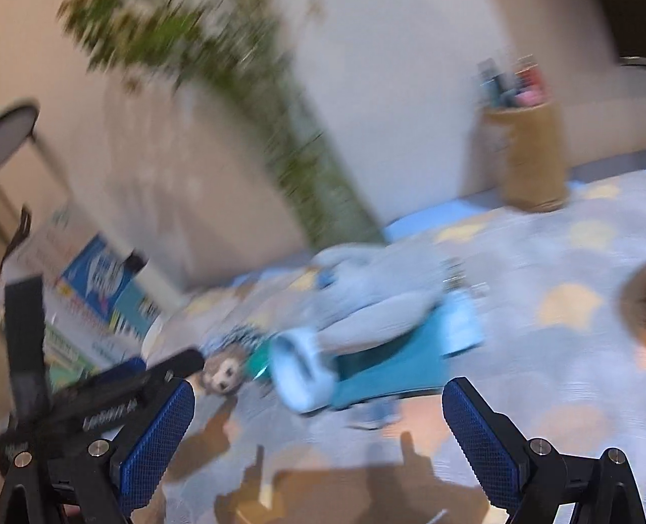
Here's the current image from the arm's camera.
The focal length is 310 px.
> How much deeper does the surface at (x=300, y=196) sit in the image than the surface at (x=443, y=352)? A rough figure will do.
That's about 14 cm.
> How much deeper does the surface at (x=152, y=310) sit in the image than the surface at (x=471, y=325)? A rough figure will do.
That's about 31 cm.
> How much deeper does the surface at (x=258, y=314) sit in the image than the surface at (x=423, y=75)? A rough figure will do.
That's about 8 cm.
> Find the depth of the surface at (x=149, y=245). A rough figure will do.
Looks like 50 cm.
